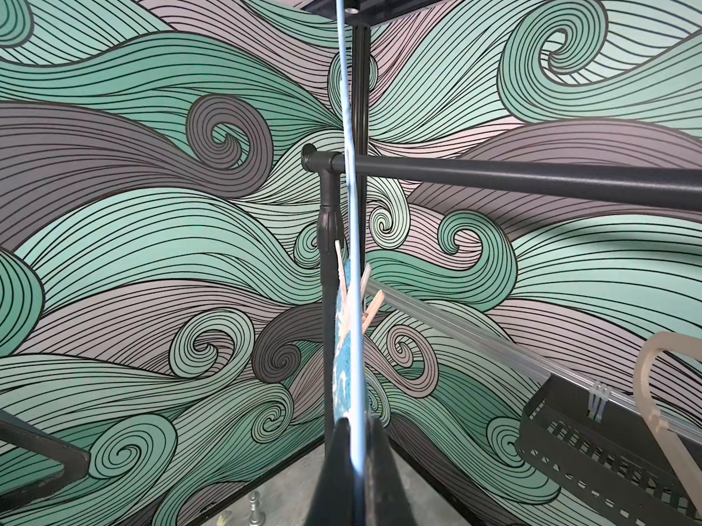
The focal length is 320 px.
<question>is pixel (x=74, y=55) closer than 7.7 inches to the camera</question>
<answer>no</answer>
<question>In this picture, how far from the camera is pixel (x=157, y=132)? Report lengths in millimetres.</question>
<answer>482 millimetres</answer>
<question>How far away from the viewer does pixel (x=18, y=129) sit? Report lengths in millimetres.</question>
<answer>386 millimetres</answer>
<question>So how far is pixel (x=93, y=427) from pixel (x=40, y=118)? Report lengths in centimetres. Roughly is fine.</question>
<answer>45 centimetres</answer>
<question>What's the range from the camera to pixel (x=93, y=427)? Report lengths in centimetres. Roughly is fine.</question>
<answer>54 centimetres</answer>
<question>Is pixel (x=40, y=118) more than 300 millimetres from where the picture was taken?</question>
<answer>yes</answer>
